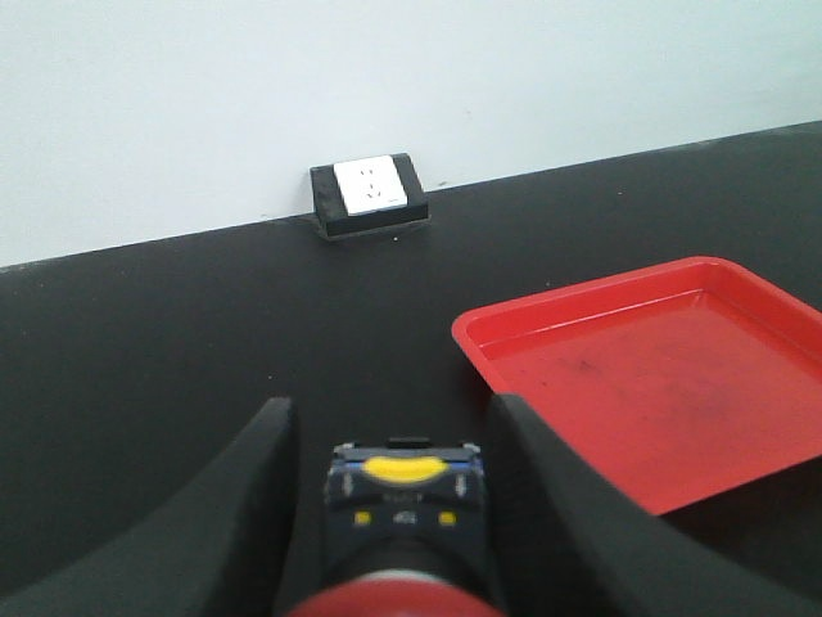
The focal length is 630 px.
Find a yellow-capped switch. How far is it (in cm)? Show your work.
Location: (415, 469)
Opposite edges: (364, 470), (443, 470)
Size in the image = 443 - 364 = 79 px
Physical size ~ 1.4 cm
Distance from the camera = focal length * physical size / size in the image = 630 * 1.4 / 79 = 11.2 cm
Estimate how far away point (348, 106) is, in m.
0.883
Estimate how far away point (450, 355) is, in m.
0.625
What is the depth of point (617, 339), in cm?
63.0
